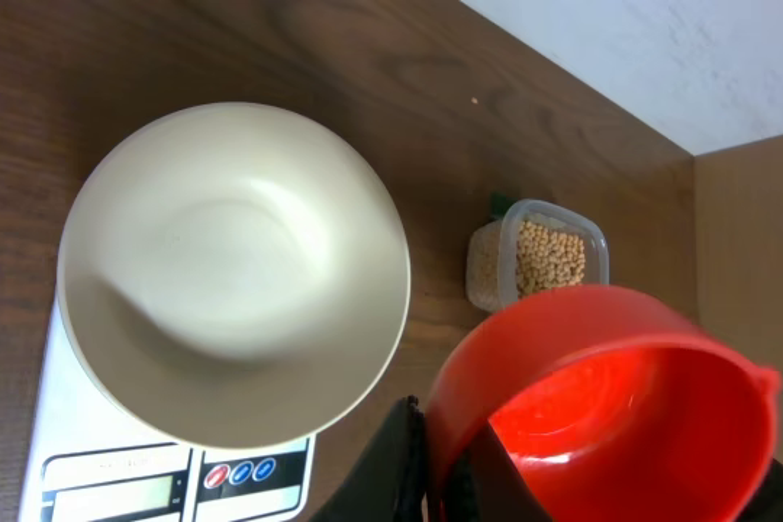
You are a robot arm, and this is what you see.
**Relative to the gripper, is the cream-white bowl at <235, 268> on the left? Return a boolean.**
true

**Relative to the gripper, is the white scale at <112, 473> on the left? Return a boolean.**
true

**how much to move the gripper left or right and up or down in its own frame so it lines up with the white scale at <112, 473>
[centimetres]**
left by 17.4, down by 13.8

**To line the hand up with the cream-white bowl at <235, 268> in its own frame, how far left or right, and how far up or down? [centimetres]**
left by 12.2, down by 5.5

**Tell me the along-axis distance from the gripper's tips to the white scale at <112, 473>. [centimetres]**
10.2

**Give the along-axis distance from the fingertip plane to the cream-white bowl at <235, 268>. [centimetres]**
17.8

